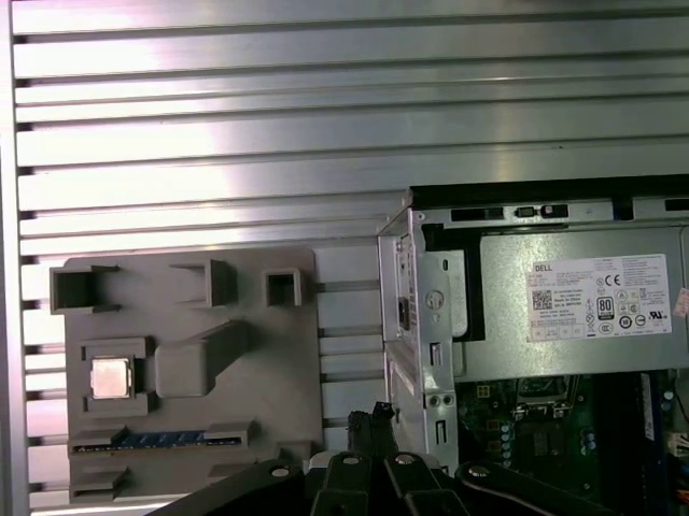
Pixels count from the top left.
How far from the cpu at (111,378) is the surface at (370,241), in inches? about 9.9 inches
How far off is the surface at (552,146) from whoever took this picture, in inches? about 15.4 inches
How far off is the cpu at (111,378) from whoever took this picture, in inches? about 14.0 inches
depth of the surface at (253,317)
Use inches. about 14.7 inches
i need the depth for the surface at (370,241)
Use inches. about 15.1 inches
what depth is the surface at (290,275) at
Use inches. about 13.6 inches
